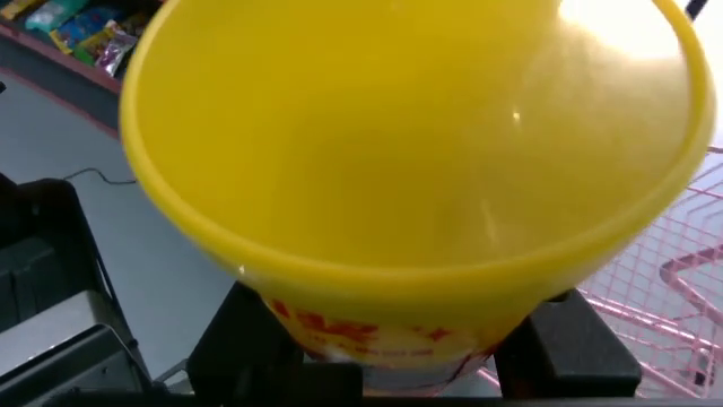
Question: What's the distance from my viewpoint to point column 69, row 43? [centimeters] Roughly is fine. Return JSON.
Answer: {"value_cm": 125}

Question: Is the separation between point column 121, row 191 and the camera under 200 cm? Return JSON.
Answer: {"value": true}

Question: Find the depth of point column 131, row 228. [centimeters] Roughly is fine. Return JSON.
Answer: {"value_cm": 141}

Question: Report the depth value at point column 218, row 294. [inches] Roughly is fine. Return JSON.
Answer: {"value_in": 48}

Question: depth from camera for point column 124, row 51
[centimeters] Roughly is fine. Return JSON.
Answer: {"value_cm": 115}

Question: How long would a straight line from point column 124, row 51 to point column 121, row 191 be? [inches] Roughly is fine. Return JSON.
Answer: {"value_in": 23}

